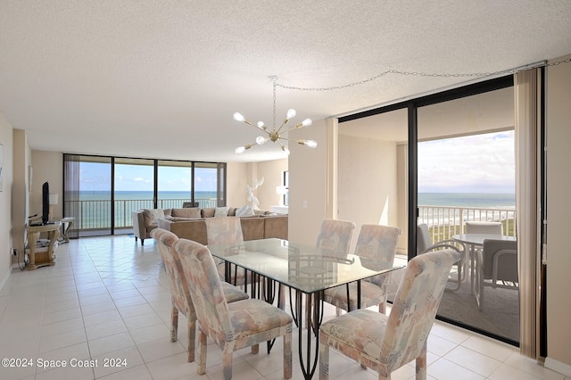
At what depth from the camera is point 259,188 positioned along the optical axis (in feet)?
34.7

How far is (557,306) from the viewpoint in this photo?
89.0 inches

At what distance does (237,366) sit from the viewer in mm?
2266

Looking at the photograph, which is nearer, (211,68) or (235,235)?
(211,68)

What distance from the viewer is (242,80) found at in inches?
112

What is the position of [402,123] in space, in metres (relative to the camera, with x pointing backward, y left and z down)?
(-4.21, -1.59, -0.90)

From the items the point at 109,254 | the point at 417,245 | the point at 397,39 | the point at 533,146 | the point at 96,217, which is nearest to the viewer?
the point at 397,39

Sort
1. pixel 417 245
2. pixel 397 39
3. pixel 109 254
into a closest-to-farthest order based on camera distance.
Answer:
pixel 397 39 < pixel 417 245 < pixel 109 254

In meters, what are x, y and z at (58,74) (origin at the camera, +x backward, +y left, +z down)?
(-2.68, 1.96, -1.00)

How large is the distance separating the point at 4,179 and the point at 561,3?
590 centimetres

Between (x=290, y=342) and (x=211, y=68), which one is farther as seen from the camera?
(x=211, y=68)

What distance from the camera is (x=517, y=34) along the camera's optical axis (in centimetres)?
195

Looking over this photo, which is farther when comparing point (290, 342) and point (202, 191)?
point (202, 191)

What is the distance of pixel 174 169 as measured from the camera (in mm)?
10039

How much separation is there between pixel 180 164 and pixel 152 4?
853 cm

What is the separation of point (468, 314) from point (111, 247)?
676 cm

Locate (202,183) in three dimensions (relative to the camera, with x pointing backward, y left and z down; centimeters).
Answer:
(-1015, 273, -22)

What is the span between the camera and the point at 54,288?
397 cm

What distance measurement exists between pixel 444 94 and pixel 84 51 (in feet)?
10.3

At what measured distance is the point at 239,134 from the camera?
5594 millimetres

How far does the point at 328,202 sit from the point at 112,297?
2897 millimetres

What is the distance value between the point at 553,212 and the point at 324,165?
250 centimetres

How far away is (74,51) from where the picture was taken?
2232 millimetres
